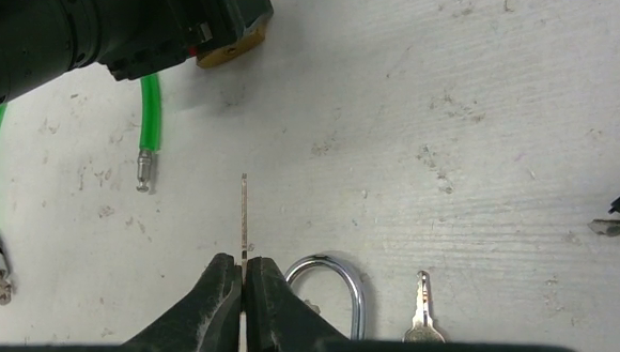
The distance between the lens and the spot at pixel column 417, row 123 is 10.2 in.
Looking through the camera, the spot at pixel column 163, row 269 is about 12.8 in away.
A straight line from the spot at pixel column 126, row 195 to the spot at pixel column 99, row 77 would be 5.2 in long.
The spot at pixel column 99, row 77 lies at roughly 16.6 in from the camera.
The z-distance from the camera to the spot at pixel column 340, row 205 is 10.6 in.
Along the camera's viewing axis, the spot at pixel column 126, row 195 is 14.3 in out.
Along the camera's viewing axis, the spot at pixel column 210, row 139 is 13.0 in out.
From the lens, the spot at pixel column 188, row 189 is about 13.0 in away.
